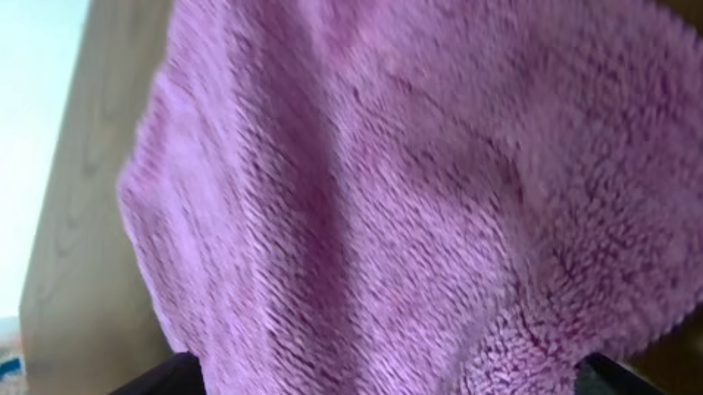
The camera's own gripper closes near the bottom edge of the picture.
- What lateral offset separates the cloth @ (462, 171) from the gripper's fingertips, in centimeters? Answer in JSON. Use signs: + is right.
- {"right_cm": 1.8}
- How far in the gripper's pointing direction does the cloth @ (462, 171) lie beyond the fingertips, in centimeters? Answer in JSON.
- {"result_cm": 3.5}
